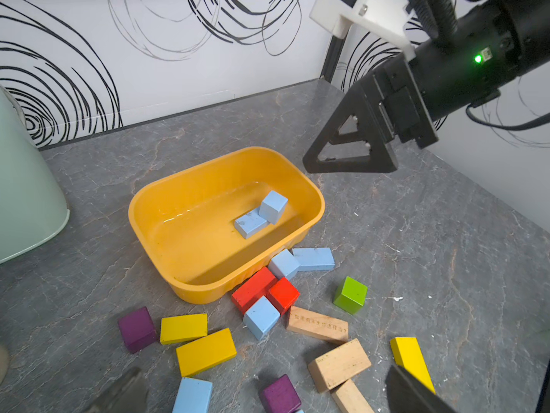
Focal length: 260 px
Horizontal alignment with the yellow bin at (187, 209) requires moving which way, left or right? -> left
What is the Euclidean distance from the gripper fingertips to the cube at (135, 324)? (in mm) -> 222 mm
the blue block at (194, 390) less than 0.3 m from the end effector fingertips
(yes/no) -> yes
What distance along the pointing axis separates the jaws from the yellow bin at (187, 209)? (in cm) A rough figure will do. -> 30 cm
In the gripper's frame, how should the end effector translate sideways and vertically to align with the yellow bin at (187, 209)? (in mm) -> left: 119 mm, down: 69 mm
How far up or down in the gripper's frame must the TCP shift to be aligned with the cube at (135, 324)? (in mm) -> down: 118 mm
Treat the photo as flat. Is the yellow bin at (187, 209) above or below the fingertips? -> above
